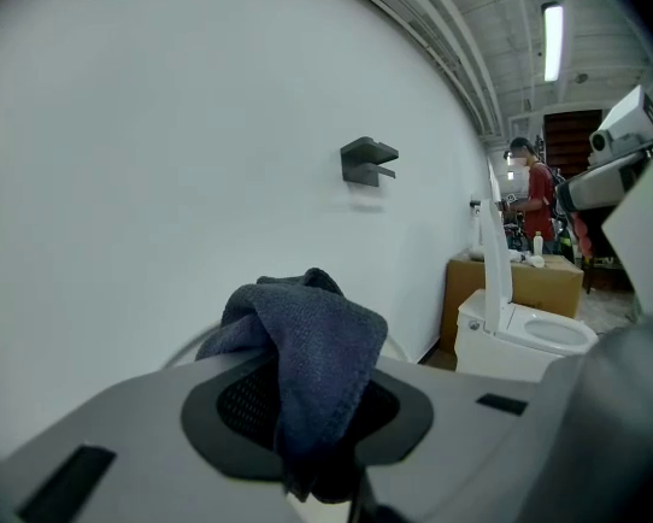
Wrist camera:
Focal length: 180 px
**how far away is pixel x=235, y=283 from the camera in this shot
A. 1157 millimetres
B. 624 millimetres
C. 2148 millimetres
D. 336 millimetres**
D

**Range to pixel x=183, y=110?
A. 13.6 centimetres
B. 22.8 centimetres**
B

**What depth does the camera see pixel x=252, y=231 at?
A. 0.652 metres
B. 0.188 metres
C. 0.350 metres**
C

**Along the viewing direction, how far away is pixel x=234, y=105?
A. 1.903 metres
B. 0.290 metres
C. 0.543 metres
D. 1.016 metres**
B

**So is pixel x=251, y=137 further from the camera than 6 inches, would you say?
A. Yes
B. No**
A

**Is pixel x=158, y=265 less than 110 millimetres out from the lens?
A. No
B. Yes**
A

